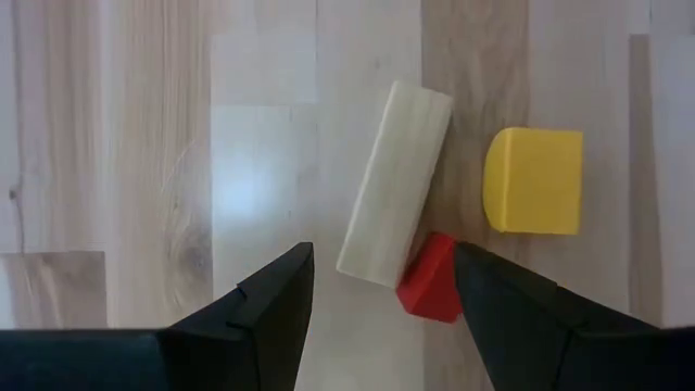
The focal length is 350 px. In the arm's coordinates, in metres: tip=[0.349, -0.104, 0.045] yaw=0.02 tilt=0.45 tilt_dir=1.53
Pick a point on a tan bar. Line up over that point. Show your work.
Tan bar: at (393, 186)
Where the gripper would land: (375, 255)
Gap right in the image ≈ 0.007 m
Gap up in the image ≈ 0.026 m
Image right, in the arm's axes = (cos(yaw), sin(yaw)) = (cos(0.02), sin(0.02)) = (1.000, 0.020)
Image up, in the arm's axes = (-sin(yaw), cos(yaw)) = (-0.020, 1.000)
Move = gap right · image right + gap up · image up = 0.007 · (1.000, 0.020) + 0.026 · (-0.020, 1.000) = (0.006, 0.026) m
Target = tip + move = (0.349, -0.104) + (0.006, 0.026) = (0.355, -0.078) m
Length of the move = √(0.006² + 0.026²) = 0.027 m
Already lined up (within 0.02 m)? 0.027 ≥ 0.02, so no
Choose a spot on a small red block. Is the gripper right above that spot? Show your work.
Small red block: at (428, 279)
Where the gripper would land: (375, 255)
Gap right in the image ≈ 0.019 m
Gap up in the image ≈ -0.008 m
Image right, in the arm's axes = (cos(yaw), sin(yaw)) = (cos(0.02), sin(0.02)) = (1.000, 0.020)
Image up, in the arm's axes = (-sin(yaw), cos(yaw)) = (-0.020, 1.000)
Move = gap right · image right + gap up · image up = 0.019 · (1.000, 0.020) + (-0.008) · (-0.020, 1.000) = (0.019, -0.008) m
Target = tip + move = (0.349, -0.104) + (0.019, -0.008) = (0.368, -0.112) m
Length of the move = √(0.019² + (-0.008)²) = 0.021 m
Lined up (within 0.02 m)? 0.021 ≥ 0.02, so no
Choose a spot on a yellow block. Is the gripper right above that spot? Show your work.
Yellow block: at (534, 181)
Where the gripper would land: (375, 255)
Gap right in the image ≈ 0.058 m
Gap up in the image ≈ 0.027 m
Image right, in the arm's axes = (cos(yaw), sin(yaw)) = (cos(0.02), sin(0.02)) = (1.000, 0.020)
Image up, in the arm's axes = (-sin(yaw), cos(yaw)) = (-0.020, 1.000)
Move = gap right · image right + gap up · image up = 0.058 · (1.000, 0.020) + 0.027 · (-0.020, 1.000) = (0.057, 0.028) m
Target = tip + move = (0.349, -0.104) + (0.057, 0.028) = (0.406, -0.076) m
Length of the move = √(0.057² + 0.028²) = 0.064 m
Lined up (within 0.02 m)? 0.064 ≥ 0.02, so no
